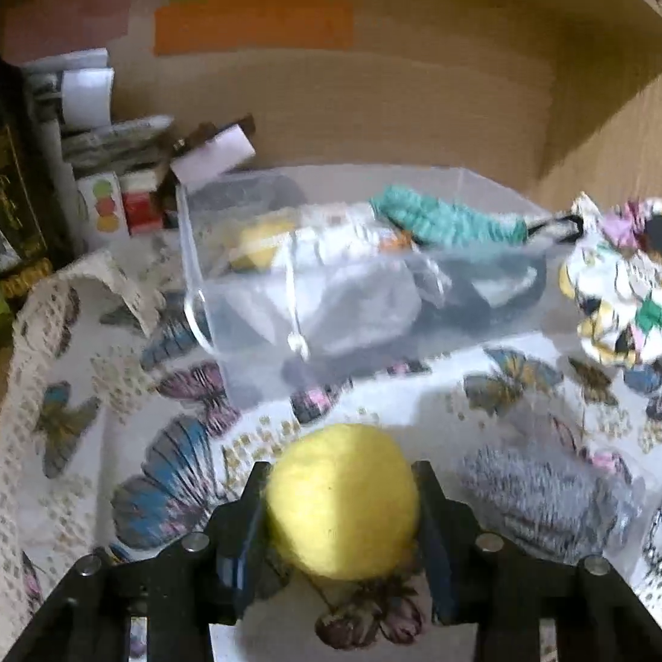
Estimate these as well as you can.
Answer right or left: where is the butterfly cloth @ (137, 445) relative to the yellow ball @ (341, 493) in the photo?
left
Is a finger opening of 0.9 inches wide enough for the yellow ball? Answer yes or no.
no
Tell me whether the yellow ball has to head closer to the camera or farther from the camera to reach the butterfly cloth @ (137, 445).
farther
